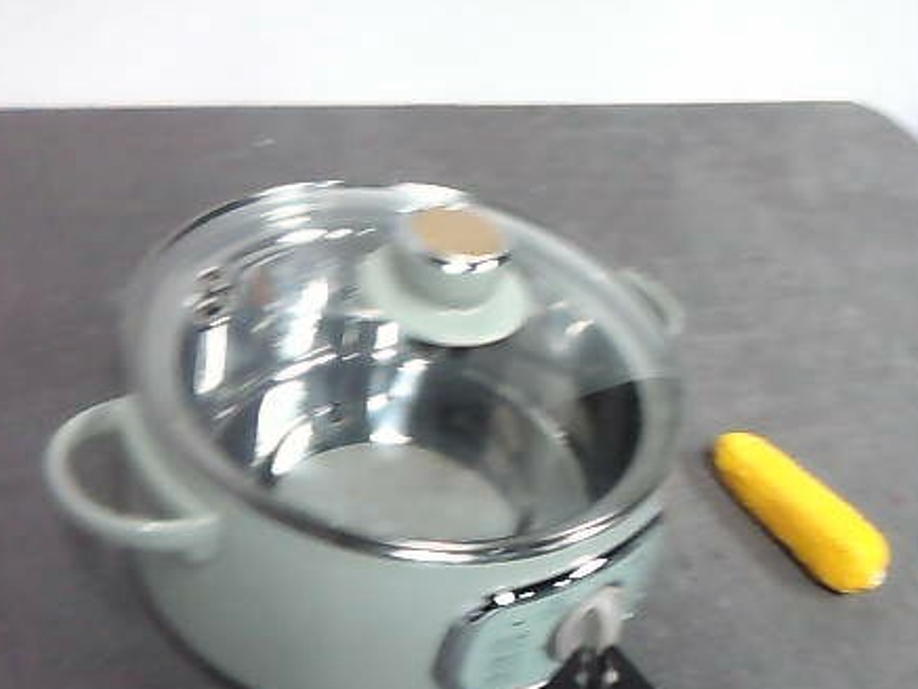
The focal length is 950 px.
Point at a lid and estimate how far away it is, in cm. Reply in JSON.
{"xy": [402, 370], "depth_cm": 50.5}
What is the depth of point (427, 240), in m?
0.369
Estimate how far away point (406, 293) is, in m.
0.380
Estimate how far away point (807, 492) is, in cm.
58.2
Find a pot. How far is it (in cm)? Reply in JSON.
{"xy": [389, 549], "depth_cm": 33.8}
